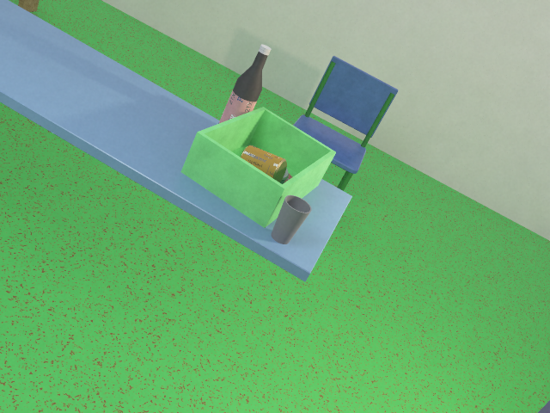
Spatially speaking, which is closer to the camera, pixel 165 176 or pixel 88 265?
pixel 165 176

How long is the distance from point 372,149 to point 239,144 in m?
3.381

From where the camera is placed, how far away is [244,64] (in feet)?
16.669

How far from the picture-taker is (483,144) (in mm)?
4829

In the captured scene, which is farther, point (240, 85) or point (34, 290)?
point (34, 290)

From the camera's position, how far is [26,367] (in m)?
1.942

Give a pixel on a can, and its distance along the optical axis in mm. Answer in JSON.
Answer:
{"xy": [265, 162], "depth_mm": 1537}

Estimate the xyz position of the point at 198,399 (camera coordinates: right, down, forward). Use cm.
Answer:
(-27.3, 68.4, 212.8)

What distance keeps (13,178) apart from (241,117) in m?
1.513

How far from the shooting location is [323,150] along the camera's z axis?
1.741 m

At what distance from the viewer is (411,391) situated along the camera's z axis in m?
2.660

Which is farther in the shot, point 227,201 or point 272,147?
point 272,147

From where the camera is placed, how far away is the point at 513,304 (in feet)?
12.371

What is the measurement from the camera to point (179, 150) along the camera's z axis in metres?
1.612

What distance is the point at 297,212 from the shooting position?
138.7cm

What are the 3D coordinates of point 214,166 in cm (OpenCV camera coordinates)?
(-14.9, -9.8, 147.5)

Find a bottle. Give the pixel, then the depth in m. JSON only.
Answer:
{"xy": [247, 88], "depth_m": 1.672}

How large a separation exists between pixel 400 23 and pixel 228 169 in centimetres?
359.7

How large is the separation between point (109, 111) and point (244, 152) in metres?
0.393
